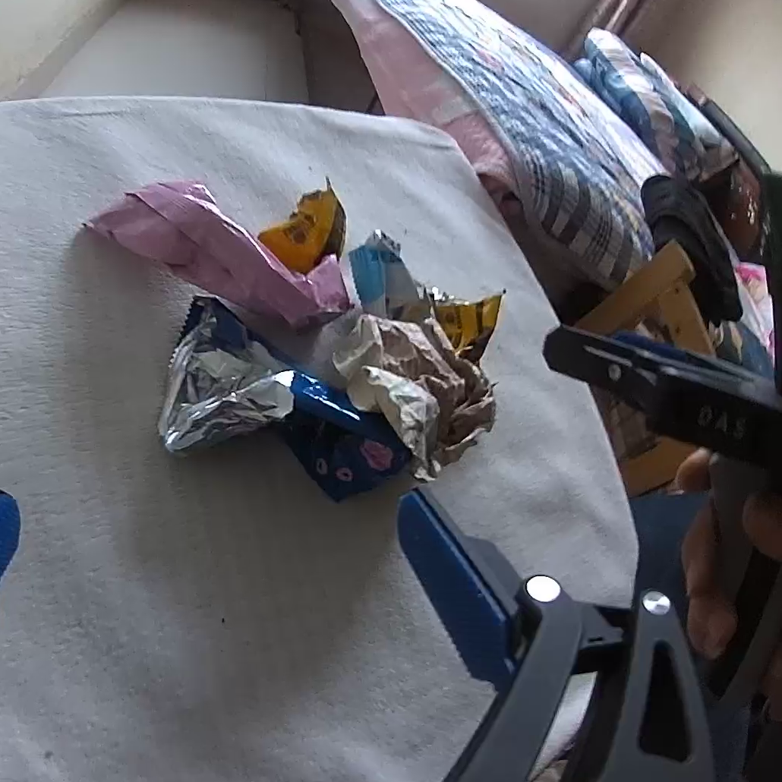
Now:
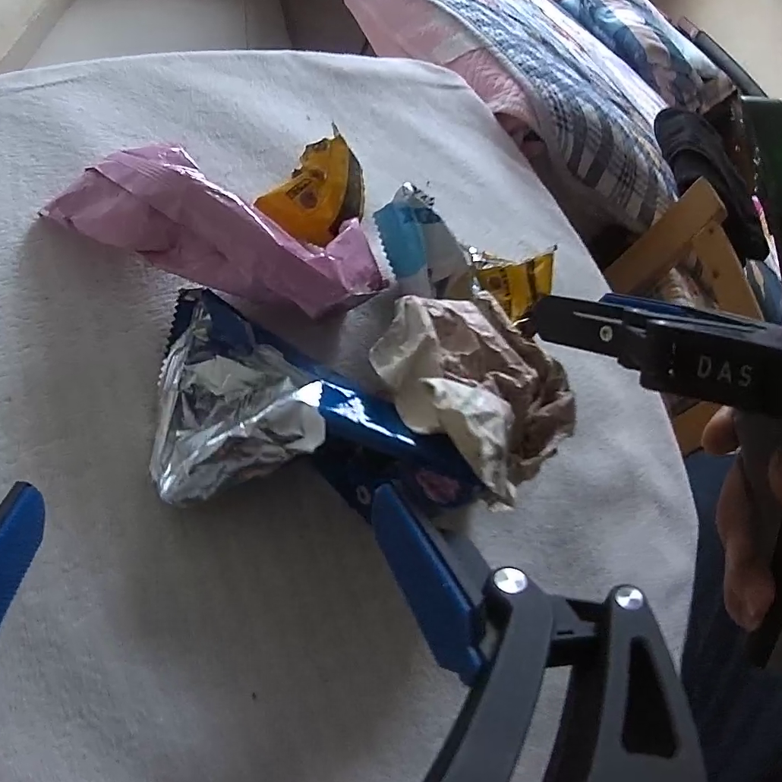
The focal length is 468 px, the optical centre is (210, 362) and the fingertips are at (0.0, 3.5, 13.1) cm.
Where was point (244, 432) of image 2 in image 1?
[234, 399]
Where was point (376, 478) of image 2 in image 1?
[334, 451]
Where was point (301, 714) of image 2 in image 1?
[260, 642]
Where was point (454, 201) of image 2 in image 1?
[426, 248]
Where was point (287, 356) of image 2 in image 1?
[271, 352]
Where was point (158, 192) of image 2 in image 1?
[186, 220]
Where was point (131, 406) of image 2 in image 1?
[148, 381]
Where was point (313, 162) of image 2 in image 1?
[307, 207]
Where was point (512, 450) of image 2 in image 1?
[438, 437]
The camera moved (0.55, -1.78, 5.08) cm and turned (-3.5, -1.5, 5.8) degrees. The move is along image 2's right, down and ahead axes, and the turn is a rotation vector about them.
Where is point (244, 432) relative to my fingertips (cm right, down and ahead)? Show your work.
Match in image 1: (234, 399)
Lens distortion: small
Without the rotation = (234, 399) rotated by (3.5, 1.5, -5.8) degrees = (248, 367)
Shift in y = 367 − 432 = -65 px
Pixels from centre = 367 − 362 = 5 px
Depth = (focal length × move down − pixels from centre × move ahead) ÷ shift = (468 × (-1.78) − 5 × 5.08) ÷ (-65) = (-833.04 − 25.4) ÷ (-65) = -858.44 ÷ (-65) = 13.2 cm
Right of the camera = (x − centre x) × depth ÷ focal length = (244 − 210) × 13.2 ÷ 468 = 1.0 cm
Down from the camera = (y − centre y) × depth ÷ focal length = (432 − 362) × 13.2 ÷ 468 = 2.0 cm
From the fingertips = (right, down, depth) − fingertips = (1.0, 2.0, 13.2) − (0.0, 3.5, 13.1) = (1.0, -1.5, 0.1) cm
If I closed now, would that point be between the fingertips? maybe
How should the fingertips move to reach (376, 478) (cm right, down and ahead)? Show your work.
Match in image 1: (334, 451)
Lens distortion: small
Without the rotation = (334, 451) rotated by (3.5, 1.5, -5.8) degrees = (353, 409)
Shift in y = 409 − 478 = -69 px
Pixels from centre = 409 − 362 = 47 px
Depth = (focal length × move down − pixels from centre × move ahead) ÷ shift = (468 × (-1.78) − 47 × 5.08) ÷ (-69) = (-833.04 − 238.76) ÷ (-69) = -1071.8 ÷ (-69) = 15.5 cm
Right of the camera ≈ 5.9 cm
Down from the camera ≈ 4.1 cm
From the fingertips = (right, down, depth) − fingertips = (5.9, 4.1, 15.5) − (0.0, 3.5, 13.1) = (5.9, 0.6, 2.4) cm
If I closed now, would that point be between the fingertips? no
